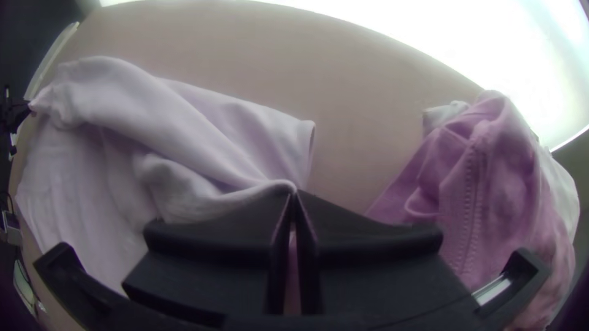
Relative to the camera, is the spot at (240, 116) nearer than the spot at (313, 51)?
yes
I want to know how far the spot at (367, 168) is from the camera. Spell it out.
seven inches
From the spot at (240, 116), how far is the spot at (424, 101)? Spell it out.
seven inches
